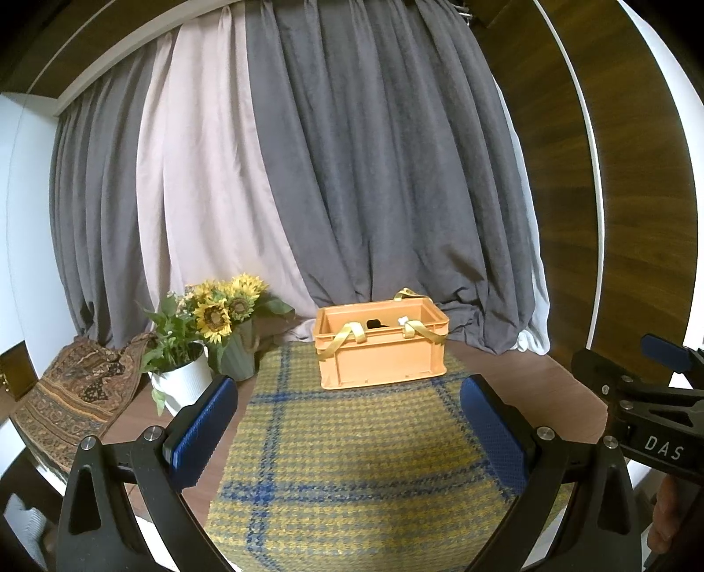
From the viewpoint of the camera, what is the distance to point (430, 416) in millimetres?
459

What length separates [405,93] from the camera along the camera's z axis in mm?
576

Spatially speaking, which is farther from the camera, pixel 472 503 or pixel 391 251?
pixel 391 251

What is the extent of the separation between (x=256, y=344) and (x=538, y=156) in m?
0.886

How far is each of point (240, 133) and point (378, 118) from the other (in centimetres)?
39.1

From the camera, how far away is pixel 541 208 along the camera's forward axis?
534 millimetres

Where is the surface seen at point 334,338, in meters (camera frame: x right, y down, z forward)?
(-0.028, 0.078, 0.535)

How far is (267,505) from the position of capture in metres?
0.294

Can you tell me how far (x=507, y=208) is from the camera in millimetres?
542

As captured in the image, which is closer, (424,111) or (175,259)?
(424,111)

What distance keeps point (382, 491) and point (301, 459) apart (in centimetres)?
14.6

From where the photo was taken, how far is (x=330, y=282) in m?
0.747

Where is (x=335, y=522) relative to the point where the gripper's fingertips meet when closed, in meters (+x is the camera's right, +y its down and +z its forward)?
(-0.016, 0.259, 0.138)

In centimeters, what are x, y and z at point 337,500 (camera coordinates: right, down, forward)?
(-1.5, 28.3, 30.3)

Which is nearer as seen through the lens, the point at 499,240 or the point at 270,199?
the point at 499,240

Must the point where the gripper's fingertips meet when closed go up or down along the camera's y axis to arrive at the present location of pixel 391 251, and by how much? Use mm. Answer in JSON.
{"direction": "up", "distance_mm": 159}

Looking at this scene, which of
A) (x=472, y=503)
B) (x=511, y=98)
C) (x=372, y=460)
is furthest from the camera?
(x=511, y=98)

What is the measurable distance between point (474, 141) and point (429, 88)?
0.186 m

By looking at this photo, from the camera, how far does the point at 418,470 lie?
1.118 ft

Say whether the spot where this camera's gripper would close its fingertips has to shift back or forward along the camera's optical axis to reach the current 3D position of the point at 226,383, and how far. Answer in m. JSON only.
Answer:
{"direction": "back", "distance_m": 0.034}

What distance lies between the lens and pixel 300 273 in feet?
2.650

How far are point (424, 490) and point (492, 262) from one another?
0.538 meters

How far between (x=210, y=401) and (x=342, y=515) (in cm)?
32.3

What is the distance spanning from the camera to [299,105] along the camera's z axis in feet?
1.882

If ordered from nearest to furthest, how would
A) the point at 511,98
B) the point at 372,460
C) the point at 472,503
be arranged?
the point at 472,503 → the point at 372,460 → the point at 511,98

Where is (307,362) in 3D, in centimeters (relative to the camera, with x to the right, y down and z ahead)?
(-10.7, 16.7, 69.6)

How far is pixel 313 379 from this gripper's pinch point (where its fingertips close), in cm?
53.2
